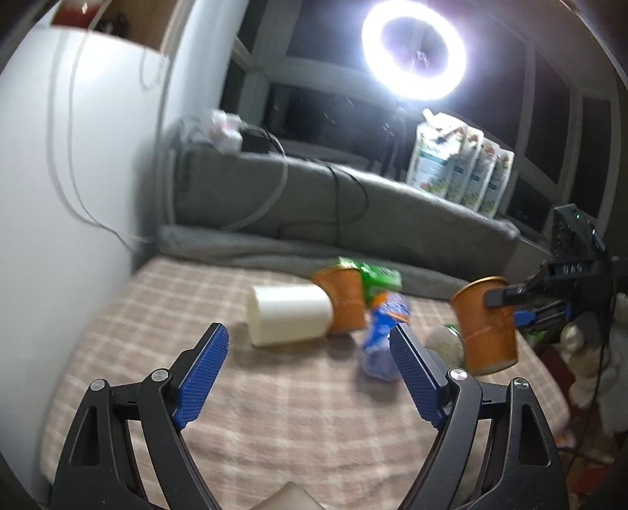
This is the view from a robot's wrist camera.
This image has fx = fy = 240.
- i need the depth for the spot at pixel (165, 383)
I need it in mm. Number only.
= 67
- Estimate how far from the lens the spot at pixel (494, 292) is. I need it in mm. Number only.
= 177
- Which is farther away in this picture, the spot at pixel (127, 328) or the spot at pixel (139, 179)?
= spot at pixel (139, 179)
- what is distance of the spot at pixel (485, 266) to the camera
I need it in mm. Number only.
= 502
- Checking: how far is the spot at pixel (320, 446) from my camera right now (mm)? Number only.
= 188
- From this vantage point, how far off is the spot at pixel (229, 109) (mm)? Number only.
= 894
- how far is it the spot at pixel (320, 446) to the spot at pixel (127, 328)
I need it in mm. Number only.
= 276
